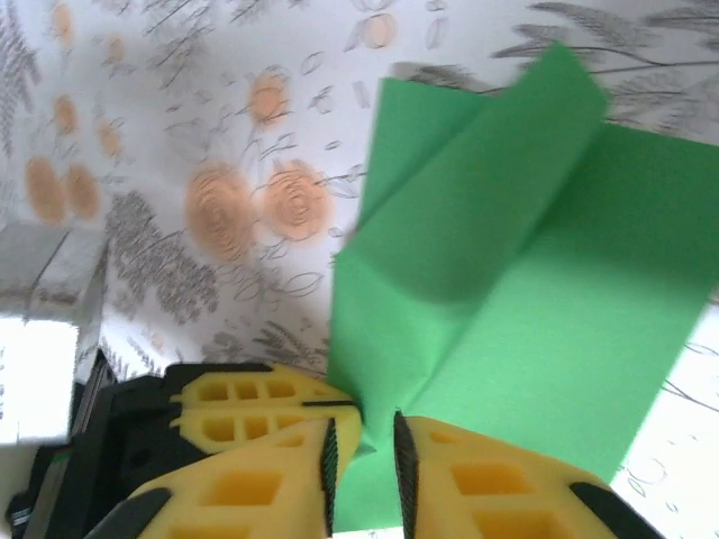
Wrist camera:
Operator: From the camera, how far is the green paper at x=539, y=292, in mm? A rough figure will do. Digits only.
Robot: 125
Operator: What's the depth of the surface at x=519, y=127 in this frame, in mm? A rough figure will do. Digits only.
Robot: 112
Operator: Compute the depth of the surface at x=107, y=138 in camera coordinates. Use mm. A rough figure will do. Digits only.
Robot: 212
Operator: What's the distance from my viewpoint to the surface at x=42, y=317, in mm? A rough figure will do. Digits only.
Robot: 91
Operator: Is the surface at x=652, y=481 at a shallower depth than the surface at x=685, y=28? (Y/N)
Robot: N
